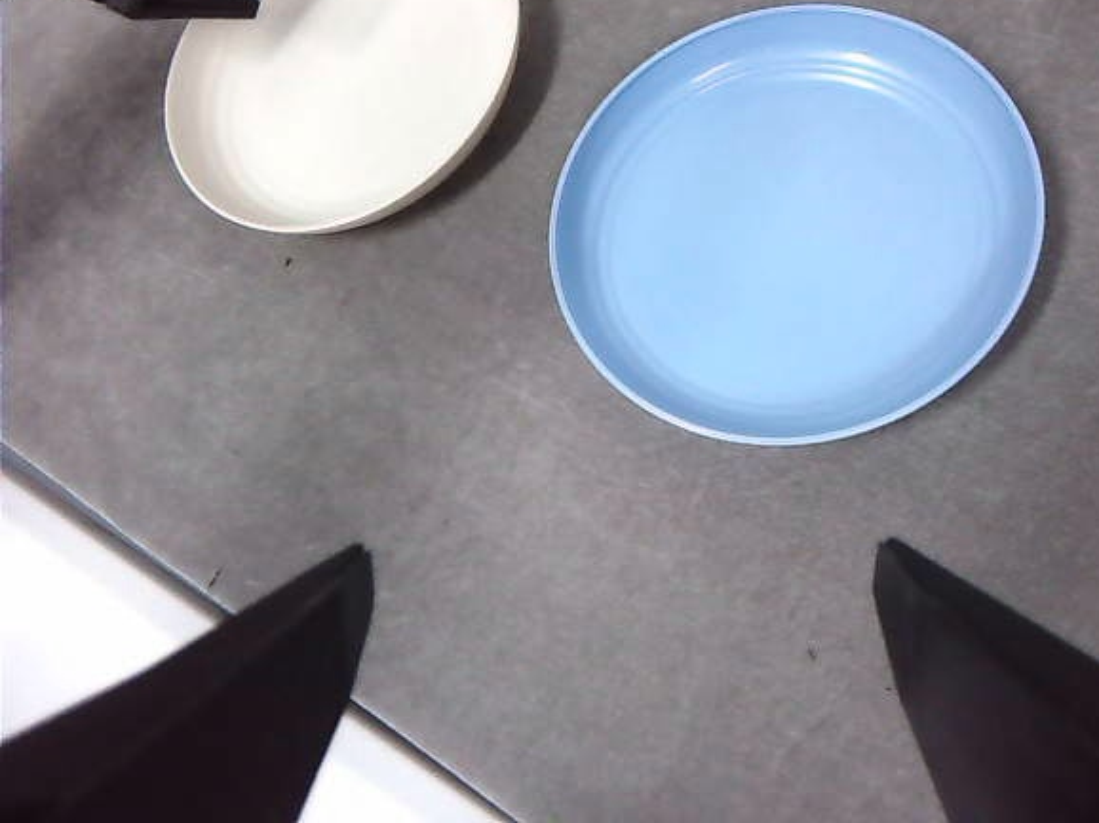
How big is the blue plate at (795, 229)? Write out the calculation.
True size ≈ 19.8 cm
Edge pixels: (552, 225), (1042, 225)
Size in the image = 1042 - 552 = 490 px
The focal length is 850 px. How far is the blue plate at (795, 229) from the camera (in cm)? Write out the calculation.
Distance from the camera = focal length × true size / size in the image = 850 × 19.8 / 490 = 34.3 cm
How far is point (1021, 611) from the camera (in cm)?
30.8
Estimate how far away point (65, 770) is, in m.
0.070
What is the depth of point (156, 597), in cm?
39.4
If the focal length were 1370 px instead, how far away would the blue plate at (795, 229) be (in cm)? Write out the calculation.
Distance from the camera = focal length × true size / size in the image = 1370 × 19.8 / 490 = 55.4 cm
